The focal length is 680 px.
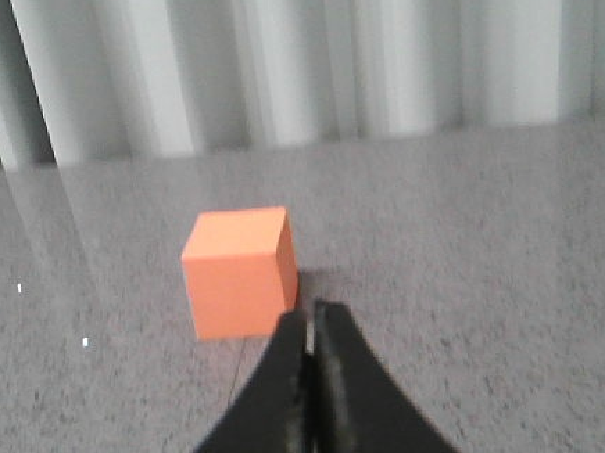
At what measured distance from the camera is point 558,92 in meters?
0.70

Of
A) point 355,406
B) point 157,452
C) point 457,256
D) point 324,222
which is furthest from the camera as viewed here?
point 324,222

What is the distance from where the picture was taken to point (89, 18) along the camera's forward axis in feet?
2.40

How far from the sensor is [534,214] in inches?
21.18

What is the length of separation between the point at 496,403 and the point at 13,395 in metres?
0.28

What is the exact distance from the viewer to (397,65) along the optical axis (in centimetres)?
69.9

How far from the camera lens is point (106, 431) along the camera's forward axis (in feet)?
1.27

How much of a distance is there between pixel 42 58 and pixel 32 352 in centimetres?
38.7

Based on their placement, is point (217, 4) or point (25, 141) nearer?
point (217, 4)

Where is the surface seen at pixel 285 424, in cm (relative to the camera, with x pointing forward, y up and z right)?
(8.0, -2.2, -0.2)

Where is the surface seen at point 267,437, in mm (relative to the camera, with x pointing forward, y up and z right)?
(77, -23, -4)

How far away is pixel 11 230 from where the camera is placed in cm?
63.3

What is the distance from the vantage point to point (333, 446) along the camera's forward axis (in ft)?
0.27

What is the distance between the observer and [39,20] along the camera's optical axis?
708 millimetres

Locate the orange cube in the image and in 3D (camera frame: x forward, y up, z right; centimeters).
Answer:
(239, 273), at (42.3, -2.9, -3.9)

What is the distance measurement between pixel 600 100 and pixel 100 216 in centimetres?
52.8

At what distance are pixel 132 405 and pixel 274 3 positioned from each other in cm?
43.2

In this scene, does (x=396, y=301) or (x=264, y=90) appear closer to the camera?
(x=396, y=301)
